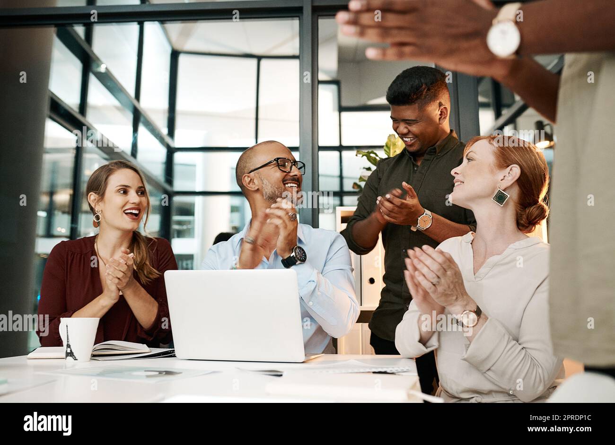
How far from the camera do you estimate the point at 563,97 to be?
2.78 ft

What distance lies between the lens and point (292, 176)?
7.98ft

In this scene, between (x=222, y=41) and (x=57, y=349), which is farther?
(x=222, y=41)

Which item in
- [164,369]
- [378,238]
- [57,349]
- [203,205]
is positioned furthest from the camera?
[203,205]

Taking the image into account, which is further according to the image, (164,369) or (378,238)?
(378,238)

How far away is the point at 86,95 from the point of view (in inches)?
120

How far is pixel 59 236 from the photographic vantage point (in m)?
2.97

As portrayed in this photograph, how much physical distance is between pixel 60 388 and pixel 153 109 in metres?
2.26

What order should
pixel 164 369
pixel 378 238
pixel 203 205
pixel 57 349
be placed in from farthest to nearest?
pixel 203 205, pixel 378 238, pixel 57 349, pixel 164 369

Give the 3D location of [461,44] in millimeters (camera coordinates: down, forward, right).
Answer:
(-306, 856, 264)

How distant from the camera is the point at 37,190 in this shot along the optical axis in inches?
118

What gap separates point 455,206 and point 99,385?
5.62 feet

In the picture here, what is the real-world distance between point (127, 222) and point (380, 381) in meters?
1.68

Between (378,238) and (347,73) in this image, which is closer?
(378,238)

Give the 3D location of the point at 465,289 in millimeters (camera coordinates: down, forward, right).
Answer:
(193, 1441, 455)

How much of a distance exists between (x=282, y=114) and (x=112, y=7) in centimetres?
119

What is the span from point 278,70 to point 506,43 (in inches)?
88.7

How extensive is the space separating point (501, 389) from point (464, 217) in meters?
1.04

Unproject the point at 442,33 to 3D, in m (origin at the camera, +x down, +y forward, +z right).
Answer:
(-0.32, 0.85, 0.23)

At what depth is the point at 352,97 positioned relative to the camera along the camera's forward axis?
9.68 ft

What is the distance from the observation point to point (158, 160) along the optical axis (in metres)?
2.95

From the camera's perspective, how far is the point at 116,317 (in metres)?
2.19

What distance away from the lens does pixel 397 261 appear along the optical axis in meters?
2.29
